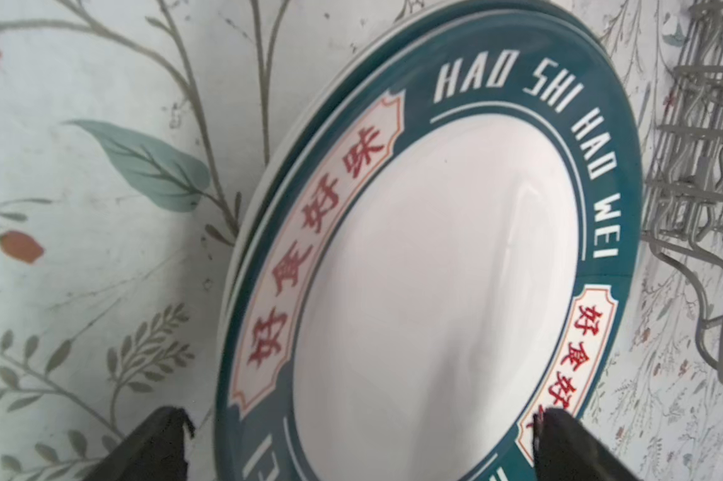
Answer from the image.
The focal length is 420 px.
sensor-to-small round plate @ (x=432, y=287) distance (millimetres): 148
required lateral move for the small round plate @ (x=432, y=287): right
